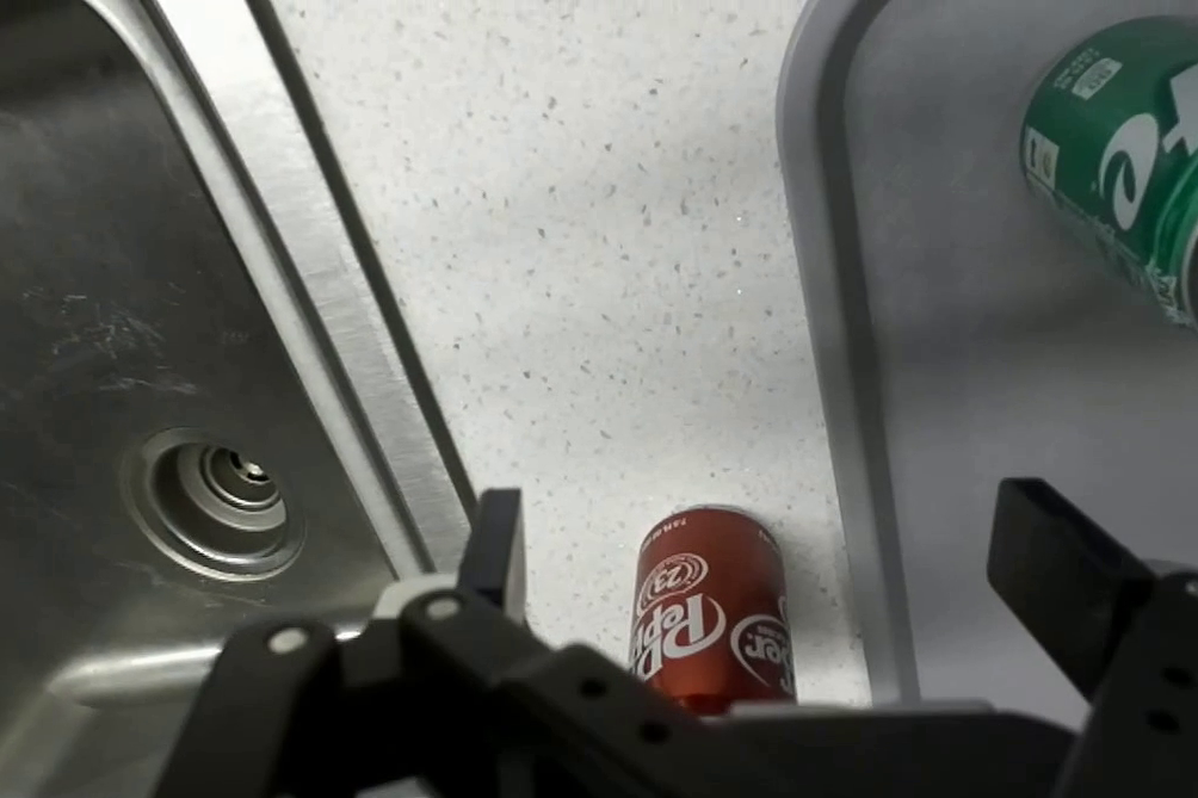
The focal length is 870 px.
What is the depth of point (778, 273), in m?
0.288
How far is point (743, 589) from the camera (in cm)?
29.7
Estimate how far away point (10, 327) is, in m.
0.484
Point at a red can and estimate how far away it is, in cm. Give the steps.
Position in the image: (711, 595)
Endpoints: (632, 618), (785, 602)
Span in pixels = √((785 - 632)² + (618 - 602)²) = 154 px
True span ≈ 5.3 cm
Depth = focal length × true span / span in pixels = 870 × 5.3 / 154 = 29.9 cm
